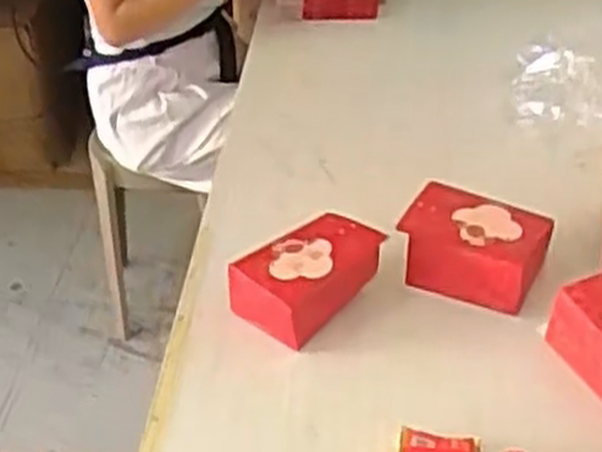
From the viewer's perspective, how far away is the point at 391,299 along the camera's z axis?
110.5 cm

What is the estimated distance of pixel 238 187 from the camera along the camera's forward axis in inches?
61.94

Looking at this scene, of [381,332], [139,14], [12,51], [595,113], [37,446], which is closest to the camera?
[381,332]

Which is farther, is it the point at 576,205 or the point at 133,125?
the point at 133,125

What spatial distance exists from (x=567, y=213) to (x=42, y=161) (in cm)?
200.4

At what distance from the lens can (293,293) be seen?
41.07 inches

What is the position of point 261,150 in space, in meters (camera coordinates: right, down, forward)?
(-0.063, -0.120, 1.542)

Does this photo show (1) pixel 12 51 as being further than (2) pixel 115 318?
Yes

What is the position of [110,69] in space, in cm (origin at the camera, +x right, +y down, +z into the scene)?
(-39.0, -32.1, 195.5)

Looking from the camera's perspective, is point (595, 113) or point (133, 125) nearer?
point (595, 113)

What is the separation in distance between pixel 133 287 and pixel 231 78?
0.703m

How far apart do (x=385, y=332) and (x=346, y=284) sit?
0.069 metres

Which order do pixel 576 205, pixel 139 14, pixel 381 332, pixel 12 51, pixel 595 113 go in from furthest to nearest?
pixel 12 51, pixel 139 14, pixel 595 113, pixel 576 205, pixel 381 332

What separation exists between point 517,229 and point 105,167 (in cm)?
122.5

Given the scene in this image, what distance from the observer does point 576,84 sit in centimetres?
136.9

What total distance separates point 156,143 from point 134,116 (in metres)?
0.067

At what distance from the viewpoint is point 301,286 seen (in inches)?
41.23

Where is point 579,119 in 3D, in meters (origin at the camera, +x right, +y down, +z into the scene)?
(0.400, -0.154, 1.418)

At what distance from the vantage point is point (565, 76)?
4.545 ft

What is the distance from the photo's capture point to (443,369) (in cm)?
102.7

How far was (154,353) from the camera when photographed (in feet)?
7.390

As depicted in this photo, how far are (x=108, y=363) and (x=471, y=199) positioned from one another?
137.4 cm

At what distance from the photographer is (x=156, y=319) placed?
2.309 metres
